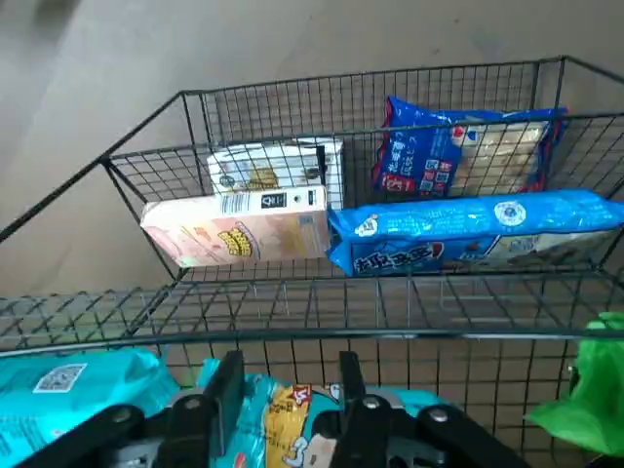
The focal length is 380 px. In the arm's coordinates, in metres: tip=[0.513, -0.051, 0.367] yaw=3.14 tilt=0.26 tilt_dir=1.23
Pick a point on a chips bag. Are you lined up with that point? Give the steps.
Chips bag: at (284, 425)
Where the gripper would land: (321, 228)
Gap right in the image ≈ -0.002 m
Gap up in the image ≈ -0.019 m
Image right, in the arm's axes = (cos(yaw), sin(yaw)) = (cos(3.14), sin(3.14)) = (-1.000, 0.002)
Image up, in the arm's axes = (-sin(yaw), cos(yaw)) = (-0.002, -1.000)
Move = gap right * image right + gap up * image up = -0.002 * (-1.000, 0.002) + (-0.019) * (-0.002, -1.000) = (0.002, 0.019) m
Target = tip + move = (0.513, -0.051) + (0.002, 0.019) = (0.515, -0.032) m
Length of the move = sqrt(0.002^2 + 0.019^2) = 0.019 m
Lined up (within 0.02 m)? 0.019 < 0.02, so yes
